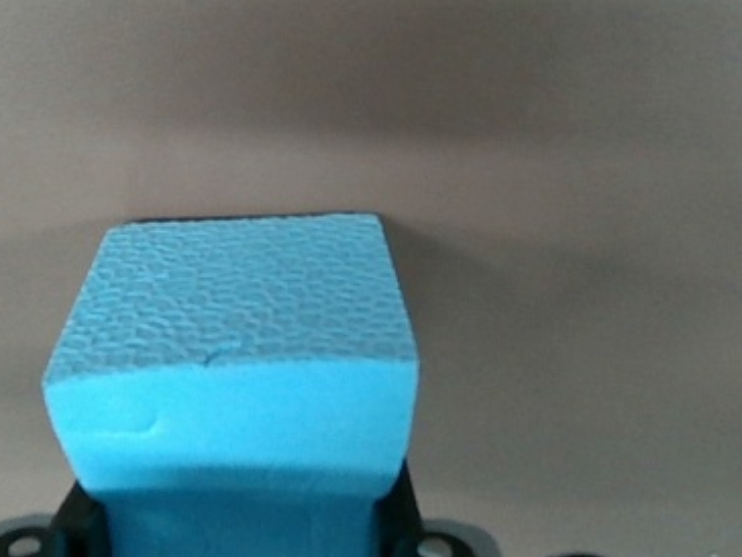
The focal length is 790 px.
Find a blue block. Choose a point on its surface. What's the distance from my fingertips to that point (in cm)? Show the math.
Where the fingertips would meet: pixel (254, 482), depth ≈ 16.4 cm
Blue block: pixel (231, 376), depth ≈ 12.1 cm
Ahead = object depth − fingertip depth = 12.1 − 16.4 = -4.3 cm
Right of the fingertips ≈ -0.1 cm
Down from the fingertips ≈ -3.2 cm
Straight-line distance = √(ahead² + right² + down²) = √((-4.3)² + (-0.1)² + (-3.2)²) = 5.4 cm
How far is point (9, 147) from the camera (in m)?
0.180
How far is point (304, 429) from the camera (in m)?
0.124
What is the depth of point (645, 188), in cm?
17.8
